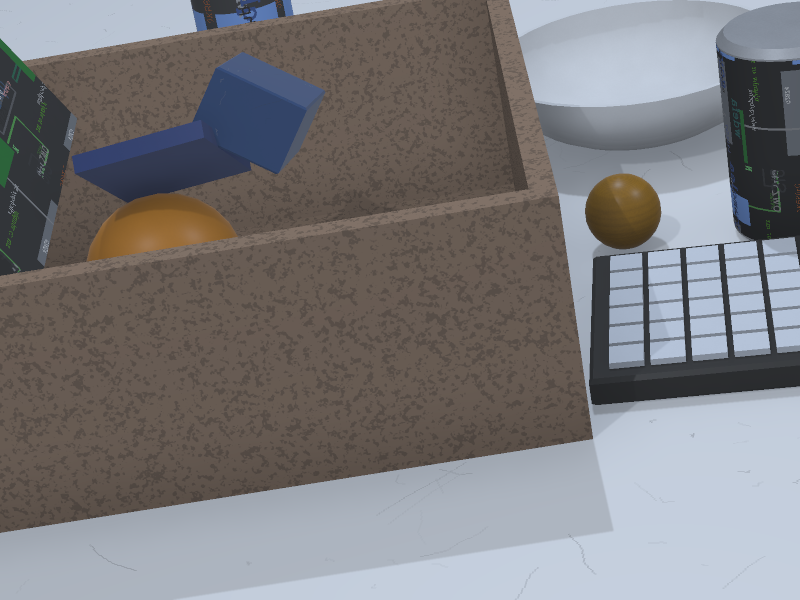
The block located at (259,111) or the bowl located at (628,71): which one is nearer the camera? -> The block
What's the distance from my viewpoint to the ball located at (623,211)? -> 104.2 cm
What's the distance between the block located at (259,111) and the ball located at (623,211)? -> 20.1 cm
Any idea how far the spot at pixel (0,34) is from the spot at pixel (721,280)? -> 78.9 cm
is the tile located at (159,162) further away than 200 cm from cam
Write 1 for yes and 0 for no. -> 0
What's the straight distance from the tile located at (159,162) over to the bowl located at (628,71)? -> 39.0 cm
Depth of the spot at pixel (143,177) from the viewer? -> 99.9 cm
